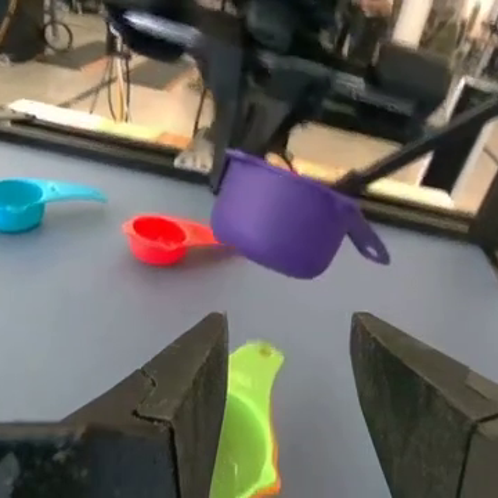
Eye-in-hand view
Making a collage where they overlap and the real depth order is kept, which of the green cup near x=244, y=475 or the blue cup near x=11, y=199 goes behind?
the blue cup
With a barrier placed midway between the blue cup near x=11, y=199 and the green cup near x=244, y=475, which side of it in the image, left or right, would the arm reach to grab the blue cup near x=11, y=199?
left
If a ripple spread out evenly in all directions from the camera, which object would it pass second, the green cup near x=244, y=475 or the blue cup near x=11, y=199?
the blue cup
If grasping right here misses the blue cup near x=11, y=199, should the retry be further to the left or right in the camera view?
left
